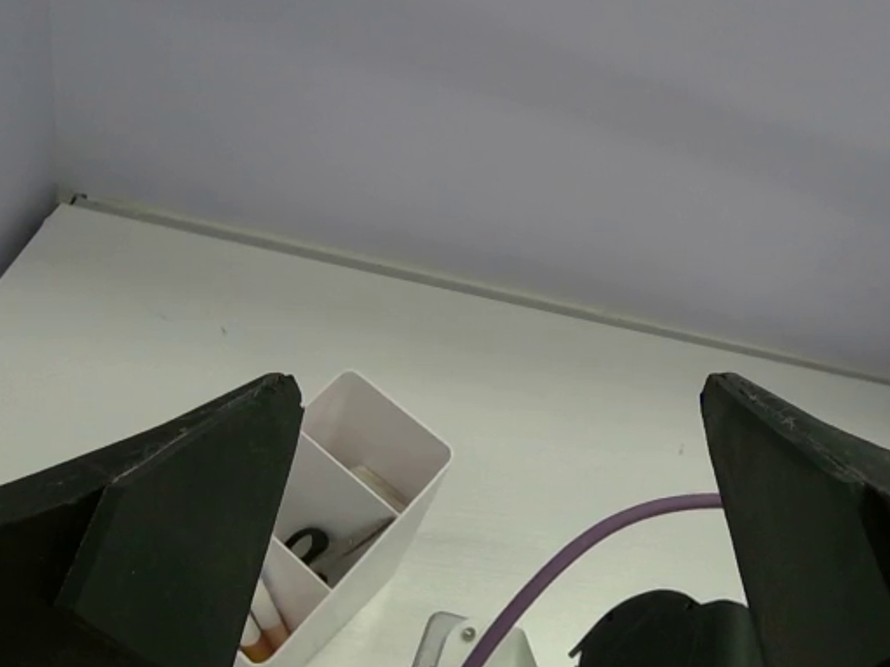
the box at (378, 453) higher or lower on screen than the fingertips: Lower.
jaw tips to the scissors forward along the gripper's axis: 0.07 meters.
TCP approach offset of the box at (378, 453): 0.13 meters.
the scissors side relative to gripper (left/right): Left.
